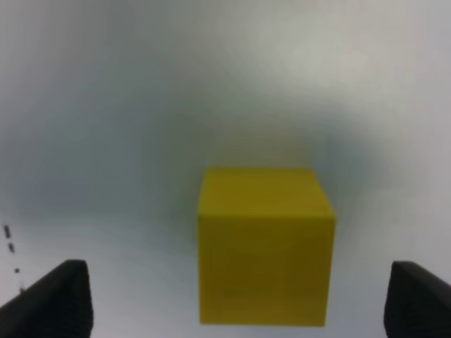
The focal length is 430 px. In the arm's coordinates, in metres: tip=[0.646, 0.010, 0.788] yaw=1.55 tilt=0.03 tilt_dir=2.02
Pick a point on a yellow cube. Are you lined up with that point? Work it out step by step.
Yellow cube: pixel (266, 223)
Spot straight below the gripper: (241, 275)
Error right in the picture ≈ 0.007 m
Error up in the picture ≈ 0.017 m
Picture right, in the arm's axes = (cos(yaw), sin(yaw)) = (cos(1.55), sin(1.55)) = (0.021, 1.000)
Picture up, in the arm's axes = (-sin(yaw), cos(yaw)) = (-1.000, 0.021)
Move = error right × picture right + error up × picture up = 0.007 × (0.021, 1.000) + 0.017 × (-1.000, 0.021) = (-0.017, 0.007) m
Goal = tip + move = (0.646, 0.010) + (-0.017, 0.007) = (0.629, 0.017) m
Length of the move = √((-0.017)² + 0.007²) = 0.018 m
Lined up (within 0.02 m)? 0.018 < 0.02, so yes
